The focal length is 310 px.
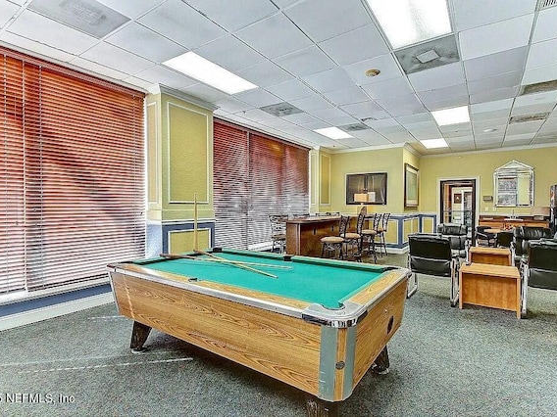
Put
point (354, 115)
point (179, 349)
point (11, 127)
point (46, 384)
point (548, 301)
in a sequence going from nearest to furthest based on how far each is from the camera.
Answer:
point (46, 384) → point (179, 349) → point (11, 127) → point (548, 301) → point (354, 115)

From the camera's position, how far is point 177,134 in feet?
14.8

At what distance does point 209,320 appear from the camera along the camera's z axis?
6.07 ft

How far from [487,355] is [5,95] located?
5.11m

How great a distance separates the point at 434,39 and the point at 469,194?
7546mm

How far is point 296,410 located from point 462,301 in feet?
9.42

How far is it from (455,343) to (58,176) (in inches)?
176

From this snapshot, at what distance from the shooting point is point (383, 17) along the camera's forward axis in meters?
2.71

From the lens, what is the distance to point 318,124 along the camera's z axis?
622 centimetres

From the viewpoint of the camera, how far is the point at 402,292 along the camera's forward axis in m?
2.13

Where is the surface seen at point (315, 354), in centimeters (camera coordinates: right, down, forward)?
(17, 66, 141)

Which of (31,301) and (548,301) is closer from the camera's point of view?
(31,301)

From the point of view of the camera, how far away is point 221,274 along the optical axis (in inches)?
90.3

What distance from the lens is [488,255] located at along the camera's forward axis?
468 centimetres

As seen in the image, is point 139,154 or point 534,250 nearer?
point 534,250

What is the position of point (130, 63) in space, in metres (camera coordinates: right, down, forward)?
(-1.69, -1.67, 3.58)

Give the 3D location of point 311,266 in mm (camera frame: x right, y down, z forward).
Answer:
(269, 477, 2557)

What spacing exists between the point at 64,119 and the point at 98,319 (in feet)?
7.61

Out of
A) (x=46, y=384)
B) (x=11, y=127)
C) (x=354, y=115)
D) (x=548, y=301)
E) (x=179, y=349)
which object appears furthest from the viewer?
(x=354, y=115)

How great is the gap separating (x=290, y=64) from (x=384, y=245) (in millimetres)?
5780

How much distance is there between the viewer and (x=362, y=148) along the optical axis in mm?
8523

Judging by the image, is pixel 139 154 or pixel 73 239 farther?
pixel 139 154

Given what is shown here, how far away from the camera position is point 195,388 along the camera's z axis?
212 cm
